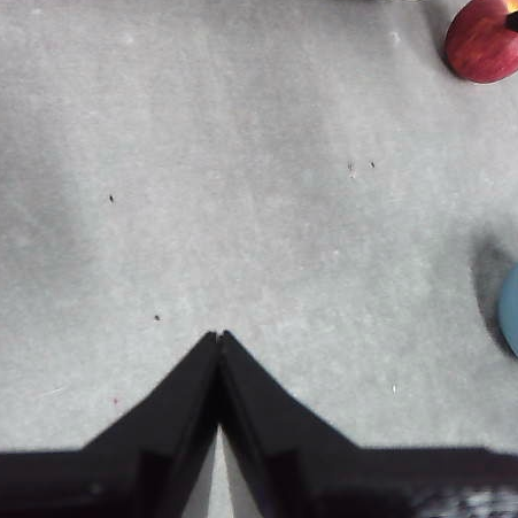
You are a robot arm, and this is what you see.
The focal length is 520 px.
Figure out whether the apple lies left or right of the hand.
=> Right.
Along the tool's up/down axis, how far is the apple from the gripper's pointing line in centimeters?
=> 7.7 cm up.
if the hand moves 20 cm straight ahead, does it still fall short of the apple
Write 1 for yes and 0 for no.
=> 1
